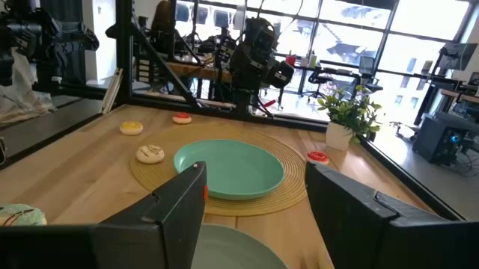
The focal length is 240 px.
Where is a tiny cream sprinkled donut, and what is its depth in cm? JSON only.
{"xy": [150, 153], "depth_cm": 45.7}
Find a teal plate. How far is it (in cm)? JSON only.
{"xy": [243, 168], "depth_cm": 47.2}
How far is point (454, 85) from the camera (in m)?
2.965
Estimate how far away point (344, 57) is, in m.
3.417
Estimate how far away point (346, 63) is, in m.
3.443
